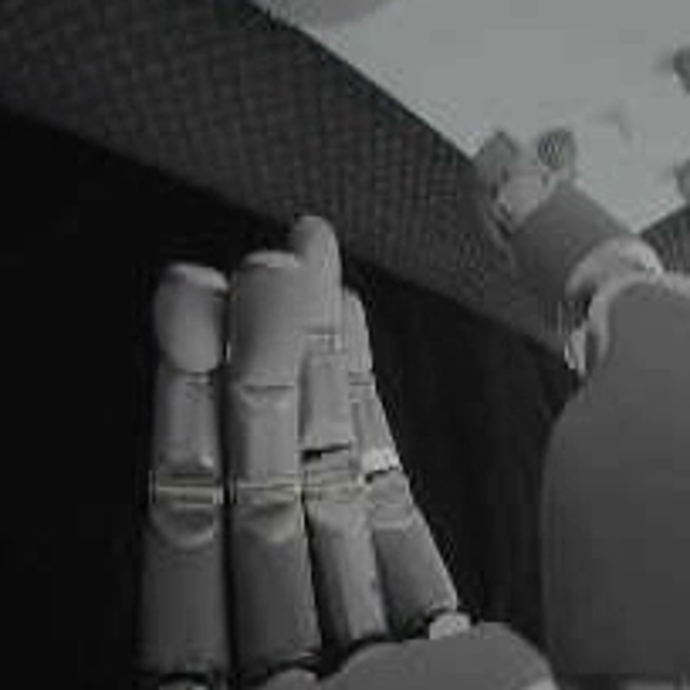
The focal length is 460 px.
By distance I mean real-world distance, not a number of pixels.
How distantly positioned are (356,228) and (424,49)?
0.119 meters

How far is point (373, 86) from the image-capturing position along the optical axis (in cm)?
19.0

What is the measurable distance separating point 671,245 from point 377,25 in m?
0.355

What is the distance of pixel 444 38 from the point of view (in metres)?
0.167

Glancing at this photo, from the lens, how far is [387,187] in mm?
252

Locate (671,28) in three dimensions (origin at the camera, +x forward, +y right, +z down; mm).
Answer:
(154, 142, -123)

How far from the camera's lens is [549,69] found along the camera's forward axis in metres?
0.181

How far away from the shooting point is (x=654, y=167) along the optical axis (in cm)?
24.4

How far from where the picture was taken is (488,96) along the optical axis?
0.195 metres

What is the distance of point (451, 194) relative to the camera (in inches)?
10.30

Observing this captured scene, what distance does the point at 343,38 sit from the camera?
165 mm

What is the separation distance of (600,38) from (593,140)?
6.7 centimetres

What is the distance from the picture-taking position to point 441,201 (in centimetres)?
26.7

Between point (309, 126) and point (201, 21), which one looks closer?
point (201, 21)

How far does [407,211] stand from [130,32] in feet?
0.573

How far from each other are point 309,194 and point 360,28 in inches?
3.75

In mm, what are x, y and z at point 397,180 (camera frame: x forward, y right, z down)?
(248, 27, -73)

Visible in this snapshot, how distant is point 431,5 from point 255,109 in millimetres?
84

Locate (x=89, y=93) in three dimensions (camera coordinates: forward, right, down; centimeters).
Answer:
(16.9, -11.0, -8.1)
